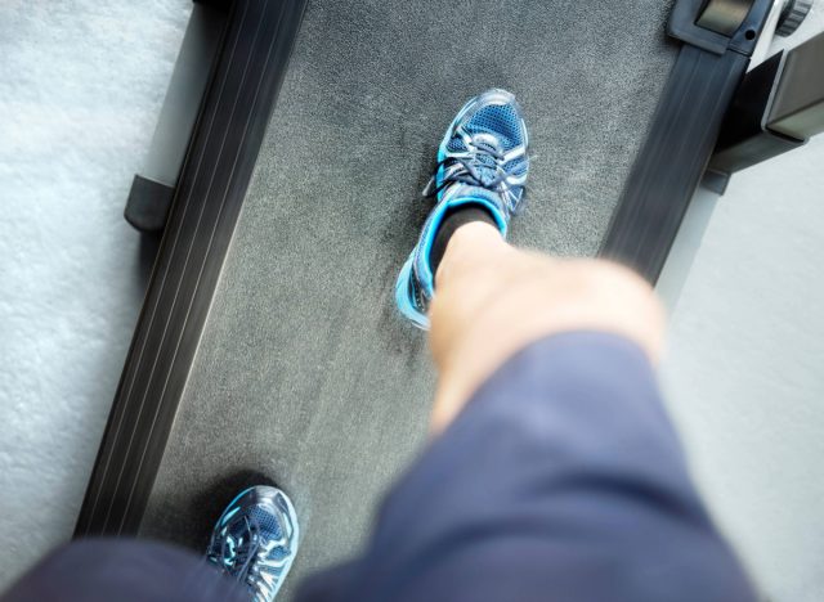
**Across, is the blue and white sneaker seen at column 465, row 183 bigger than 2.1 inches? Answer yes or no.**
Yes

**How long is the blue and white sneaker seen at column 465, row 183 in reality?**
Approx. 11.2 inches

